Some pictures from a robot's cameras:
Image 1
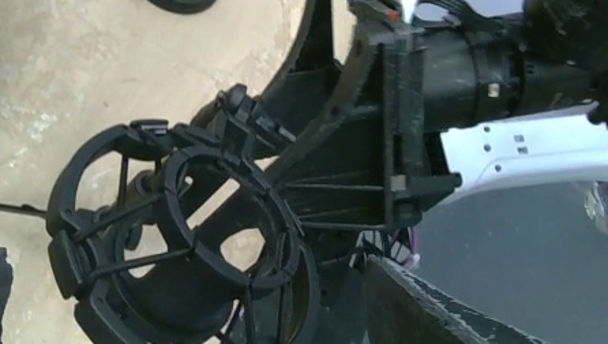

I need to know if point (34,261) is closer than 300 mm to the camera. No
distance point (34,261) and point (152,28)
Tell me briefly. The distance of point (34,261) from point (152,28) is about 257 mm.
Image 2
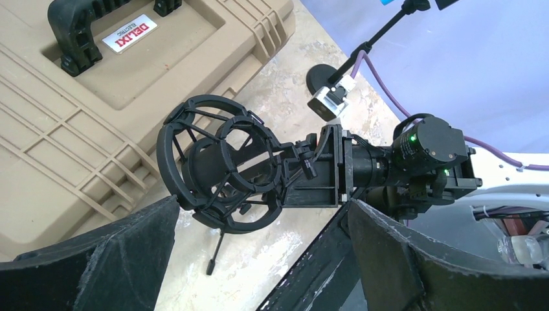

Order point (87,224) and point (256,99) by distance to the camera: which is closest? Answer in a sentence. Checking point (87,224) against point (256,99), the one with less depth is point (87,224).
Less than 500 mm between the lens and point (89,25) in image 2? Yes
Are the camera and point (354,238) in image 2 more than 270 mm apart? No
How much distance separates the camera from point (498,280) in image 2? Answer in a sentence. From the lens, point (498,280) in image 2 is about 49 mm away.
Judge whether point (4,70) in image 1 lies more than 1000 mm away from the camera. No
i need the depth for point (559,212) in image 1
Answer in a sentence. As far as I can tell, point (559,212) in image 1 is 815 mm from the camera.
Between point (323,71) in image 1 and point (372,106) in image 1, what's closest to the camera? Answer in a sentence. Looking at point (323,71) in image 1 and point (372,106) in image 1, the camera sits closer to point (372,106) in image 1.
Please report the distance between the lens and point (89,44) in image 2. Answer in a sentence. Measured from the camera, point (89,44) in image 2 is 241 mm away.
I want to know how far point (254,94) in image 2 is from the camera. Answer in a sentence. In camera coordinates, point (254,94) in image 2 has a depth of 582 mm.
